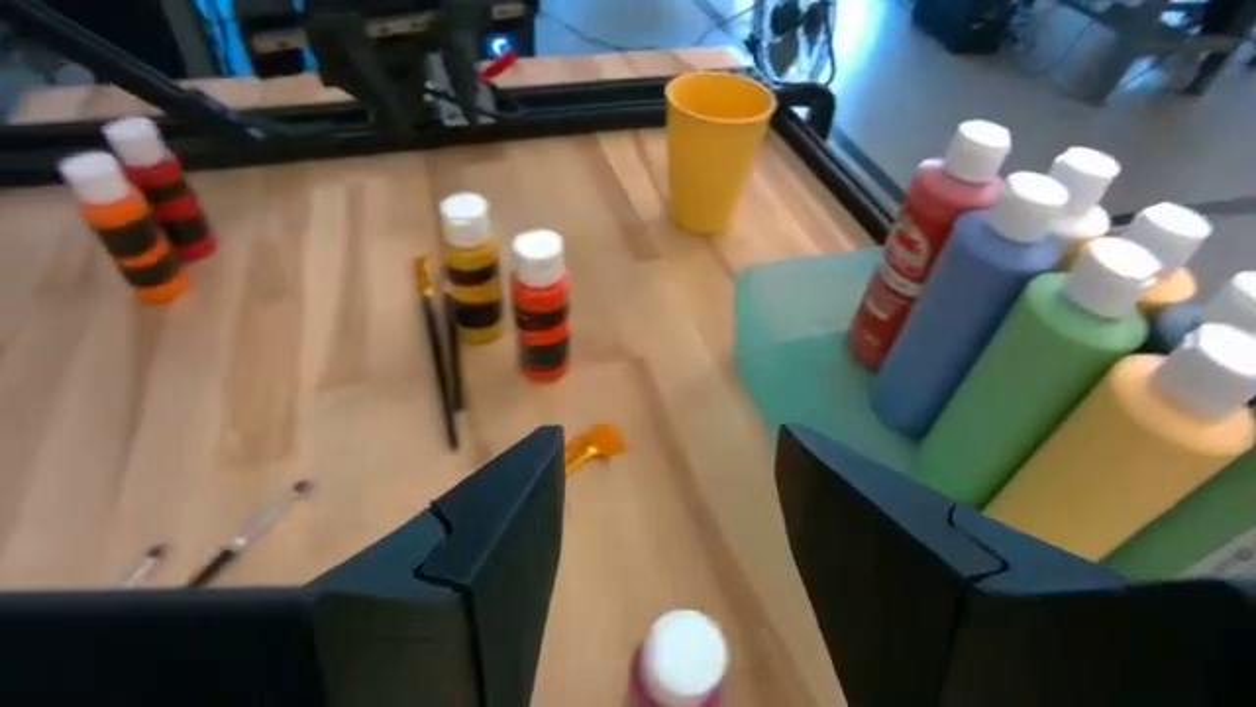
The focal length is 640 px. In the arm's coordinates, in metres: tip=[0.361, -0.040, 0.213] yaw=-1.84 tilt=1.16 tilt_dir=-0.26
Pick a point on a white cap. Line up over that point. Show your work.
White cap: pixel (687, 647)
Going straight down, the gripper lands at: (657, 688)
Offset right in the picture ~ 0.010 m
Offset up in the picture ~ 0.012 m
Picture right, in the arm's axes = (cos(yaw), sin(yaw)) = (cos(-1.84), sin(-1.84)) = (-0.266, -0.964)
Picture up, in the arm's axes = (-sin(yaw), cos(yaw)) = (0.964, -0.266)
Move = offset right * picture right + offset up * picture up = 0.010 * (-0.266, -0.964) + 0.012 * (0.964, -0.266) = (0.009, -0.013) m
Target = tip + move = (0.361, -0.040) + (0.009, -0.013) = (0.370, -0.053) m
Length of the move = sqrt(0.009**2 + (-0.013)**2) = 0.016 m
Lined up before the move (within 0.02 m)? 0.016 < 0.02, so yes
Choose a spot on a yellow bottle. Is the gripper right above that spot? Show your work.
Yellow bottle: pixel (468, 246)
Going straight down, the gripper lands at: (657, 688)
Offset right in the picture ~ -0.103 m
Offset up in the picture ~ 0.241 m
Picture right, in the arm's axes = (cos(yaw), sin(yaw)) = (cos(-1.84), sin(-1.84)) = (-0.266, -0.964)
Picture up, in the arm's axes = (-sin(yaw), cos(yaw)) = (0.964, -0.266)
Move = offset right * picture right + offset up * picture up = -0.103 * (-0.266, -0.964) + 0.241 * (0.964, -0.266) = (0.260, 0.035) m
Target = tip + move = (0.361, -0.040) + (0.260, 0.035) = (0.621, -0.005) m
Length of the move = sqrt(0.260**2 + 0.035**2) = 0.262 m
Lined up (within 0.02 m)? 0.262 >= 0.02, so no
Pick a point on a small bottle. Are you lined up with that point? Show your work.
Small bottle: pixel (1001, 248)
Going straight down, the gripper lands at: (657, 688)
Offset right in the picture ~ 0.167 m
Offset up in the picture ~ 0.181 m
Picture right, in the arm's axes = (cos(yaw), sin(yaw)) = (cos(-1.84), sin(-1.84)) = (-0.266, -0.964)
Picture up, in the arm's axes = (-sin(yaw), cos(yaw)) = (0.964, -0.266)
Move = offset right * picture right + offset up * picture up = 0.167 * (-0.266, -0.964) + 0.181 * (0.964, -0.266) = (0.130, -0.209) m
Target = tip + move = (0.361, -0.040) + (0.130, -0.209) = (0.491, -0.249) m
Length of the move = sqrt(0.130**2 + (-0.209)**2) = 0.246 m
Lined up (within 0.02 m)? 0.246 >= 0.02, so no
